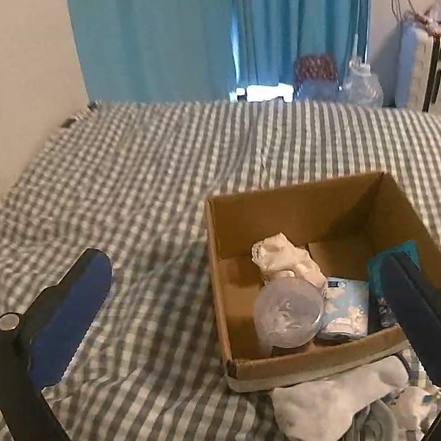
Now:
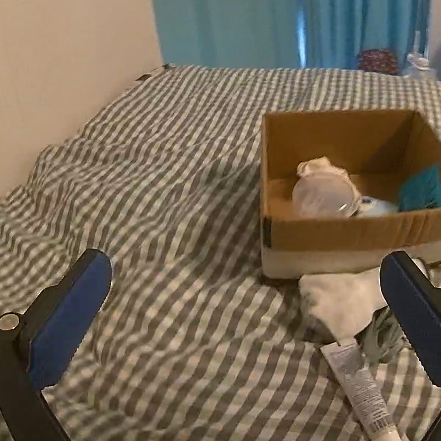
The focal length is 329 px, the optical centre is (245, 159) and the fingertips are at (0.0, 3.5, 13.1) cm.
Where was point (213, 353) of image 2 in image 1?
out of view
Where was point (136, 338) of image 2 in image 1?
out of view
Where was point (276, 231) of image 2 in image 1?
[242, 372]
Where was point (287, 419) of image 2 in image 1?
out of view
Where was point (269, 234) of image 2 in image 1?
[234, 373]
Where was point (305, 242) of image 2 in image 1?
[273, 370]
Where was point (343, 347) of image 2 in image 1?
out of view
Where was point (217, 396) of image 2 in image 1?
out of view
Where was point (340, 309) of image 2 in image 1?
[320, 427]
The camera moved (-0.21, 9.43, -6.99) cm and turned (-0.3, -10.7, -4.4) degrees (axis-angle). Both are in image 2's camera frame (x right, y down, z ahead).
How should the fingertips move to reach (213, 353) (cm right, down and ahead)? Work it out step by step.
Match in image 1: out of view, so can't triangulate
Depth ~ 24.7 cm
Right of the camera ~ -2.7 cm
Down from the camera ~ 16.8 cm
From the fingertips = (right, down, depth) - fingertips = (-2.7, 16.8, 24.7) - (0.0, 3.5, 13.1) = (-2.7, 13.3, 11.6) cm
Is that point where the fingertips would close? no
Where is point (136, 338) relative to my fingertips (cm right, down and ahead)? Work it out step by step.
Match in image 1: out of view, so can't triangulate
Depth ~ 27.0 cm
Right of the camera ~ -10.4 cm
Down from the camera ~ 17.3 cm
From the fingertips = (right, down, depth) - fingertips = (-10.4, 17.3, 27.0) - (0.0, 3.5, 13.1) = (-10.4, 13.8, 13.9) cm
Is that point where the fingertips would close? no
